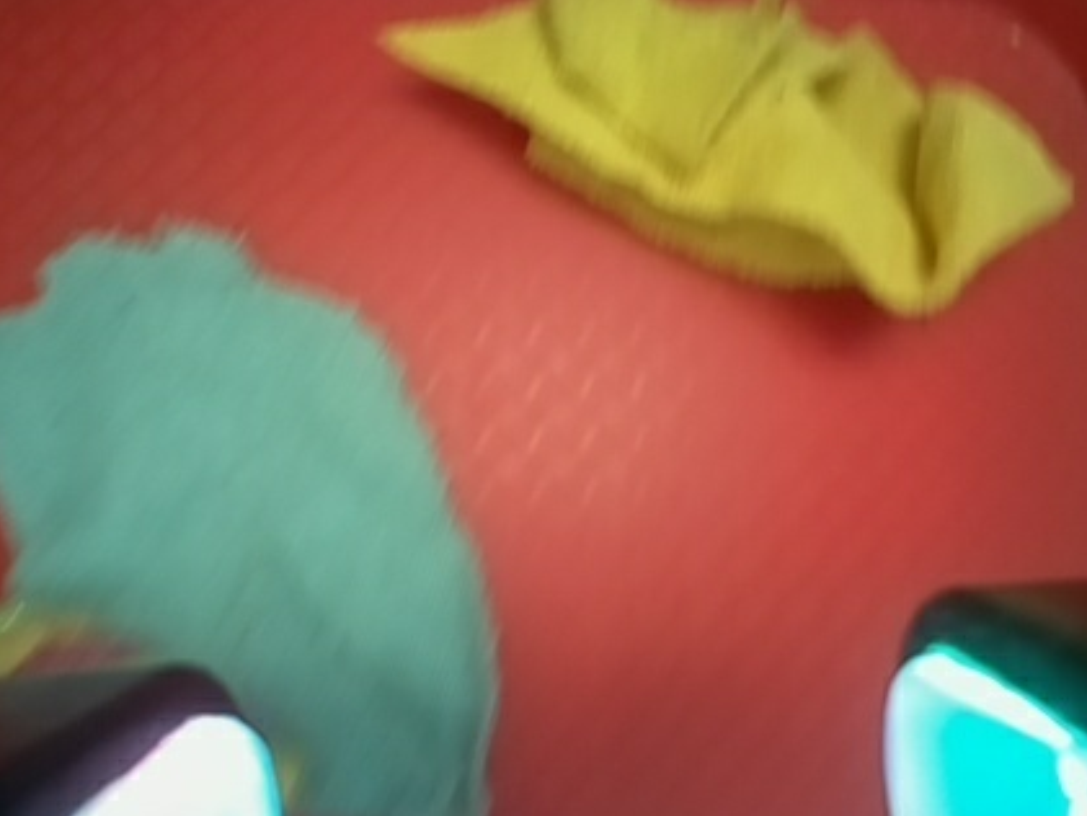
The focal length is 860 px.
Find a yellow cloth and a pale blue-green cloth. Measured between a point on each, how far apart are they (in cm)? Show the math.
Yellow cloth: pixel (770, 148), depth ≈ 16.9 cm
Pale blue-green cloth: pixel (202, 448), depth ≈ 18.3 cm
Gap in the image plane ≈ 13.4 cm
Depth gap = 18.3 - 16.9 = 1.4 cm
Total distance = √(gap in the image plane² + depth gap²) = √(13.4² + 1.4²) = 13.5 cm
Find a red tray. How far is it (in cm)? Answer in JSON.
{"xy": [719, 484], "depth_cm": 19.6}
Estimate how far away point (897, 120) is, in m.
0.202
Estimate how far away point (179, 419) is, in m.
0.184
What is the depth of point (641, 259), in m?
0.200
